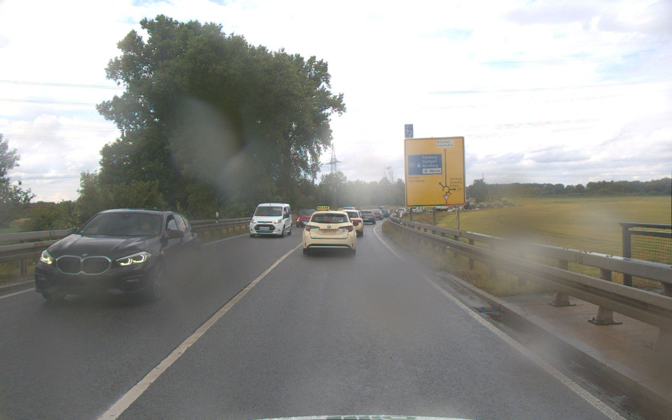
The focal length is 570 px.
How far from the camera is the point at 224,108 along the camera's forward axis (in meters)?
67.6

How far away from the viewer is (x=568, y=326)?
706 cm

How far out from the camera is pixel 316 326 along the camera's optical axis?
7.33m

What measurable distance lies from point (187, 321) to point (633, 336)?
217 inches

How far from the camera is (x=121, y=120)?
77.8 meters

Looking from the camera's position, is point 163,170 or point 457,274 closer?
point 457,274

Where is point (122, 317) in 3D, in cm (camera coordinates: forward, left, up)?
(796, 308, -149)

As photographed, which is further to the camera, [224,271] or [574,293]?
[224,271]

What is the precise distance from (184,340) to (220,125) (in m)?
64.0

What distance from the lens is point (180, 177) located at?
79.4 meters

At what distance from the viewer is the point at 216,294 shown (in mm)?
9933

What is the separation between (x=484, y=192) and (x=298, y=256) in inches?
903

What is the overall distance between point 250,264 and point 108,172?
2516 inches

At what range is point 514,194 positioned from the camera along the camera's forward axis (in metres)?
37.7

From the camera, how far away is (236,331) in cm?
705

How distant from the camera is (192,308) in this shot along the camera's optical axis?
851cm

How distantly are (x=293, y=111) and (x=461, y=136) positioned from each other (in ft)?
132

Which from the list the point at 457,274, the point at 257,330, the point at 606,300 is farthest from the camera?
the point at 457,274

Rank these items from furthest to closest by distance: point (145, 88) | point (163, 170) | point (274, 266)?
point (145, 88) > point (163, 170) > point (274, 266)

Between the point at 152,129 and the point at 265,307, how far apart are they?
74.0 meters

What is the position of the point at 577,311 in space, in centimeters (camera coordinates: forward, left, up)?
(788, -329, -139)

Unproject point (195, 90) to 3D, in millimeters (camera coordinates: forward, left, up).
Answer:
(67824, 17474, 13225)
